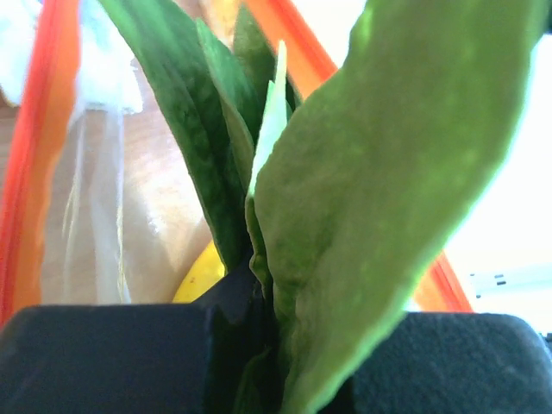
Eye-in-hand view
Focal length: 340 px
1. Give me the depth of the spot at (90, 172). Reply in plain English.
From the lens, the spot at (90, 172) is about 6.5 in away.
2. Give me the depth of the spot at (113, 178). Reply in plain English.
From the lens, the spot at (113, 178) is about 7.0 in away.
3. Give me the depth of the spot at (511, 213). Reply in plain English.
From the lens, the spot at (511, 213) is about 24.0 in away.
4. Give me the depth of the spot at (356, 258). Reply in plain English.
From the lens, the spot at (356, 258) is about 2.3 in away.
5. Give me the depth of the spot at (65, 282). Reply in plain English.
From the lens, the spot at (65, 282) is about 5.8 in away.
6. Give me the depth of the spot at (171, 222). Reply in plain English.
From the lens, the spot at (171, 222) is about 8.5 in away.
